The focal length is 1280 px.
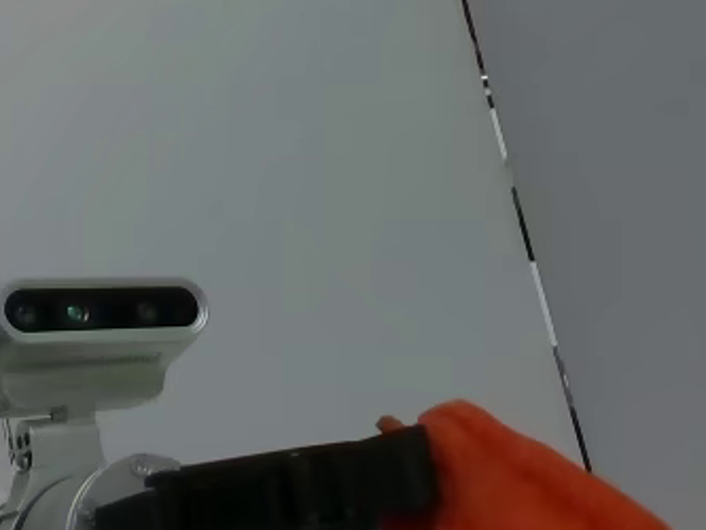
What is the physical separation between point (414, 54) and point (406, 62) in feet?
0.035

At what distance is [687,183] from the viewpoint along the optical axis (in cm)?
82.8

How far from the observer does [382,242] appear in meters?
0.970

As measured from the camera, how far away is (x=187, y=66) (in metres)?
0.940

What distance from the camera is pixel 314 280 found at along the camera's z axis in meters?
0.948

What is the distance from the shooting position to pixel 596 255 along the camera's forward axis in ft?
3.054

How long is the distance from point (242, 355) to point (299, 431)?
0.225 ft

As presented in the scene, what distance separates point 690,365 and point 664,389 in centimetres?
3.7

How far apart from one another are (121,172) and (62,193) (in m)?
0.045

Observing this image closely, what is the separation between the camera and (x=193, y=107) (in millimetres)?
937

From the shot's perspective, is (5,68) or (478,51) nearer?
(5,68)

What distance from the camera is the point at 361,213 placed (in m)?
0.967

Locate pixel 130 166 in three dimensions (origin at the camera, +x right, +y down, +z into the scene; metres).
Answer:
(-0.160, -0.071, 0.915)

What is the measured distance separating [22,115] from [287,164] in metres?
0.196

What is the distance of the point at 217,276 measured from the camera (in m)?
0.925

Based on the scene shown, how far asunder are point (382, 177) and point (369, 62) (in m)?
0.091

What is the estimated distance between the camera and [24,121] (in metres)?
0.895

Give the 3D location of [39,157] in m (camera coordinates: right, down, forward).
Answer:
(-0.221, -0.075, 0.895)

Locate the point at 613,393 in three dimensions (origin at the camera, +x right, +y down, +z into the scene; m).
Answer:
(0.188, 0.092, 0.946)
